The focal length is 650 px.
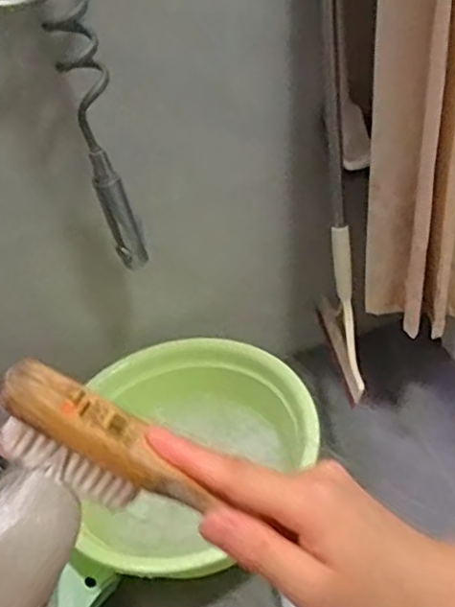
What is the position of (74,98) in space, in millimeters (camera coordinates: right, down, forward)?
(-176, -236, 760)

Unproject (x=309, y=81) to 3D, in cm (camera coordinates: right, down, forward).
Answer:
(10.4, -28.1, 81.2)

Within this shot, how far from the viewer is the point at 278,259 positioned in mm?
1038

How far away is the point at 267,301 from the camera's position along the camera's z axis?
42.34 inches

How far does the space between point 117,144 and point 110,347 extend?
1.070 feet

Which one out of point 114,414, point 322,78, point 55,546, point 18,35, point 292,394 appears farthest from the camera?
point 292,394

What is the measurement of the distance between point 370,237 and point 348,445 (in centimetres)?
34.1

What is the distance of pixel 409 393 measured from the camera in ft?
3.365

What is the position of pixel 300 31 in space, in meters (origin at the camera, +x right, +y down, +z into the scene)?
(0.088, -0.327, 0.774)

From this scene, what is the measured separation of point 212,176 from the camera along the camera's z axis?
0.938m

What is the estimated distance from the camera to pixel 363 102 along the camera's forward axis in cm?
82.0

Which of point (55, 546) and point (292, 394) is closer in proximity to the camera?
point (55, 546)

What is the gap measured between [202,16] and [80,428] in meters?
0.634

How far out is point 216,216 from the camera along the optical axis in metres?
0.980

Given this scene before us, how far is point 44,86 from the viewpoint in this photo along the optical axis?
748 mm

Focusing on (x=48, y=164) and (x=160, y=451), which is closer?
(x=160, y=451)

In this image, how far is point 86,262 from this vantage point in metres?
0.947

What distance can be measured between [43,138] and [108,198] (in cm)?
10.3

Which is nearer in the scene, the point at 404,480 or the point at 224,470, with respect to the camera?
the point at 224,470

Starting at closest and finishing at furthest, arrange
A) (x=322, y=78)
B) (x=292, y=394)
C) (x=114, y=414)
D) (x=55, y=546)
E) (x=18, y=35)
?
1. (x=55, y=546)
2. (x=114, y=414)
3. (x=18, y=35)
4. (x=322, y=78)
5. (x=292, y=394)

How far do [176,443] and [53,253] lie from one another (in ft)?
2.184

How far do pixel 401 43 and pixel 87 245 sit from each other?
1.620 feet

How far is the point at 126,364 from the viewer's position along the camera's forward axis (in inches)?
38.31
